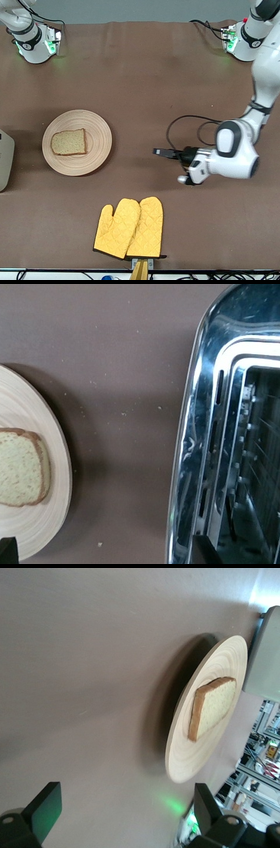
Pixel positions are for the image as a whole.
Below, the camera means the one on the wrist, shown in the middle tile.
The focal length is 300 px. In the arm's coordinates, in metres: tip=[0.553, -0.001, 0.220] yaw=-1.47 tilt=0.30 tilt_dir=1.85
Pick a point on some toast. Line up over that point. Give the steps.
Toast: pixel (2, 465)
Spot straight below the gripper: (166, 451)
Gap right in the image: about -0.226 m
Gap up in the image: about -0.024 m
Image right, in the arm's axes = (cos(yaw), sin(yaw)) = (cos(-1.47), sin(-1.47)) = (0.101, -0.995)
Image up, in the arm's axes = (-sin(yaw), cos(yaw)) = (0.995, 0.101)
Move = gap right * image right + gap up * image up = -0.226 * (0.101, -0.995) + (-0.024) * (0.995, 0.101) = (-0.047, 0.222) m
Goal = tip + move = (0.553, -0.001) + (-0.047, 0.222) = (0.506, 0.221) m
Length of the move = sqrt((-0.047)^2 + 0.222^2) = 0.227 m
Already lined up (within 0.02 m)? 0.227 >= 0.02, so no
